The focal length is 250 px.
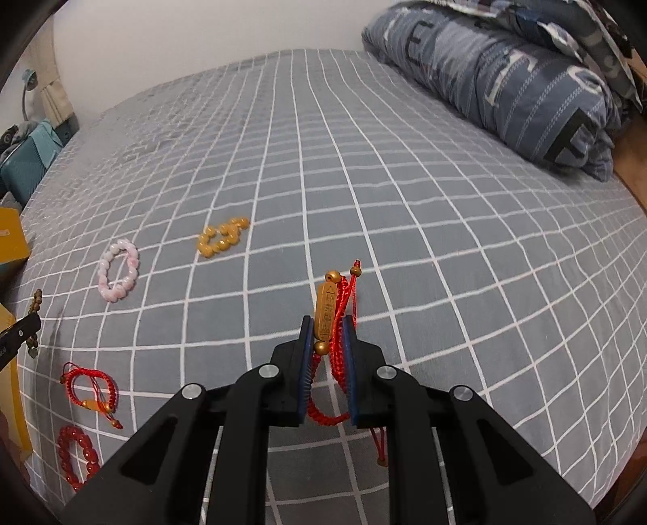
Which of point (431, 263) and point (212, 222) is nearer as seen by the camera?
point (431, 263)

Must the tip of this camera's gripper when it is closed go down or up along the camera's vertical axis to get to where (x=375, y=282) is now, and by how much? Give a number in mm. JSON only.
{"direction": "up", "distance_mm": 23}

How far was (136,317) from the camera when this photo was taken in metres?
0.160

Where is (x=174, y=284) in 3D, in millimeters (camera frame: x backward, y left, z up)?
(-182, 132, -17)

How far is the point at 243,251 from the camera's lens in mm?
202

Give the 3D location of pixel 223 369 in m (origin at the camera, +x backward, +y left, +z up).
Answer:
(-0.142, 0.070, -0.069)

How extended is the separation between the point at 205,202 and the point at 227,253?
0.311 ft

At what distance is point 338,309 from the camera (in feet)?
0.400

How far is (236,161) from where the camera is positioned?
31.2cm

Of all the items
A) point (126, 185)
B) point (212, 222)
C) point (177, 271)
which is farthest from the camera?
point (126, 185)

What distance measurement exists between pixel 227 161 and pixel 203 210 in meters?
0.115

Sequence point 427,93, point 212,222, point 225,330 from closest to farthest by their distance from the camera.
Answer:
point 225,330 < point 212,222 < point 427,93

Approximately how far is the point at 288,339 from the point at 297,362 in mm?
80

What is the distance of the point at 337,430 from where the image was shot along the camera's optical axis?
12.2 cm

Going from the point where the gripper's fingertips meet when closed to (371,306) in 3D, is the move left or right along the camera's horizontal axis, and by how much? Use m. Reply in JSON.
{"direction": "right", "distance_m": 0.028}

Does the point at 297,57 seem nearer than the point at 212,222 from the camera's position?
No

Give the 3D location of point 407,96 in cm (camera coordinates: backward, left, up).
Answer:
(-51.6, -20.0, 43.0)

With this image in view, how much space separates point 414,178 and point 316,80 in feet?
1.753

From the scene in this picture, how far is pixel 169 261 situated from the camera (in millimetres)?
197

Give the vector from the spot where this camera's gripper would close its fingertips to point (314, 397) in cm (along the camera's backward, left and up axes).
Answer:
(-0.6, 1.0, -4.5)

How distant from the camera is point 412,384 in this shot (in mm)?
68

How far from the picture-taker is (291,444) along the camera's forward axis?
0.382 feet

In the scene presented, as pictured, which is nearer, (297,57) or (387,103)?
(387,103)

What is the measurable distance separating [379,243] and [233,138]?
1.096ft

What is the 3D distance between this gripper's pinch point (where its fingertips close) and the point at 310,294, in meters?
0.052

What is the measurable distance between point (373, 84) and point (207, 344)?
2.382 ft

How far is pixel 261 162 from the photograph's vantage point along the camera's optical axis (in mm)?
304
